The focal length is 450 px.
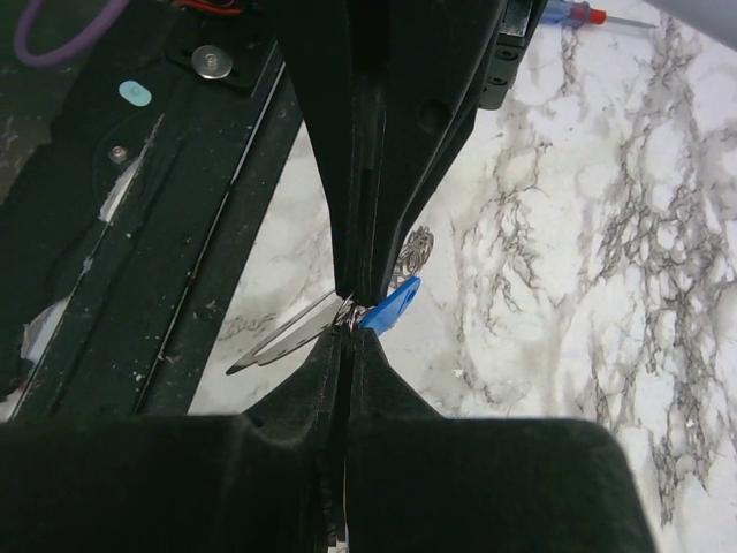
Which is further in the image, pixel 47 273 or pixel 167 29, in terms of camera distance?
pixel 167 29

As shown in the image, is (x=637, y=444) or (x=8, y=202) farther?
(x=637, y=444)

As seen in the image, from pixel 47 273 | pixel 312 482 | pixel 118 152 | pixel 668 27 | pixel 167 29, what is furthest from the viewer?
pixel 668 27

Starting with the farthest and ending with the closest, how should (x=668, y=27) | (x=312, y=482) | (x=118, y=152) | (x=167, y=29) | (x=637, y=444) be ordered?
(x=668, y=27) > (x=637, y=444) > (x=167, y=29) > (x=118, y=152) > (x=312, y=482)

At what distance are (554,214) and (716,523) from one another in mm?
290

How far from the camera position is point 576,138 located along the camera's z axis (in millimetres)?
436

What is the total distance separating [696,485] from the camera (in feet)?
1.231

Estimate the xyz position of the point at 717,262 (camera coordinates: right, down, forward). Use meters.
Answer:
(0.347, -0.018, 0.447)

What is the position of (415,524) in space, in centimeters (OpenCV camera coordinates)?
(0.3, 1.6, 2.8)

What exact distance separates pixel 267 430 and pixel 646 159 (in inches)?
20.03

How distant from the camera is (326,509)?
6.3 centimetres

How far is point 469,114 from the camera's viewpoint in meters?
0.157

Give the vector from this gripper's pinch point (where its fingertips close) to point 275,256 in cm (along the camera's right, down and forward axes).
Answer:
(-6.4, -3.7, 17.9)

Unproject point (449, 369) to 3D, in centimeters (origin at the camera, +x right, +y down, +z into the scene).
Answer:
(5.9, 6.8, 34.2)

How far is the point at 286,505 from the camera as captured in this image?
53 mm

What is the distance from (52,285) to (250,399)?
14.4 cm

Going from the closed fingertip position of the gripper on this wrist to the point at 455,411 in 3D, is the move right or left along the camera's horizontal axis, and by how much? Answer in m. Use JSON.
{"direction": "right", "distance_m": 0.068}

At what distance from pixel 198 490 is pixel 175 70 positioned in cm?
38.0

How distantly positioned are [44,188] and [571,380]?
0.413 meters

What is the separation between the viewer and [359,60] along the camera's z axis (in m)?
0.102

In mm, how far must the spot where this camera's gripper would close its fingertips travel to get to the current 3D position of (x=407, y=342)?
194

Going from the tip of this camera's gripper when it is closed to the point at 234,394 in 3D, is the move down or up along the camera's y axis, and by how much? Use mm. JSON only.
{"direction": "down", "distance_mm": 56}

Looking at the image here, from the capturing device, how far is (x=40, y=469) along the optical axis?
3.1 centimetres

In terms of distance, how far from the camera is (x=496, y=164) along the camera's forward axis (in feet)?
1.320

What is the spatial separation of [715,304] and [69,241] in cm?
55.0

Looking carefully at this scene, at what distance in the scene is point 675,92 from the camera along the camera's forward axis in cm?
49.3

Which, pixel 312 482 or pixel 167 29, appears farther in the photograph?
pixel 167 29
